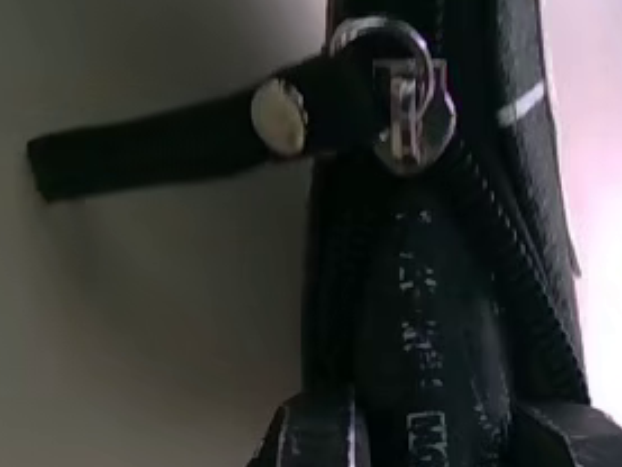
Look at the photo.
Is point (39, 169) set back farther from the camera than the metal slider at (400, 93)? Return a boolean.

True

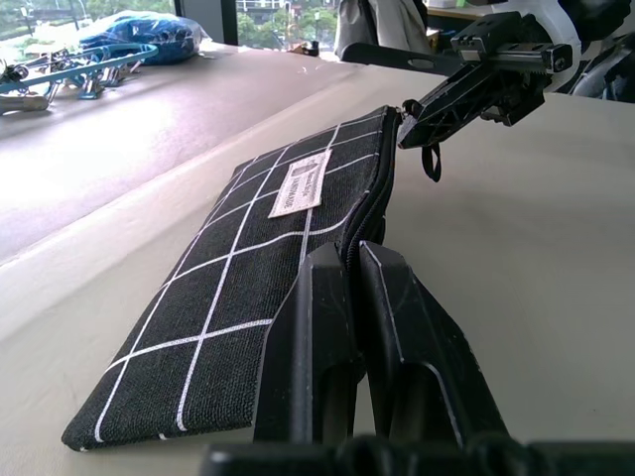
Is the small white label at (296, 187) set back farther from the camera than point (213, 78)? Return a boolean.

False

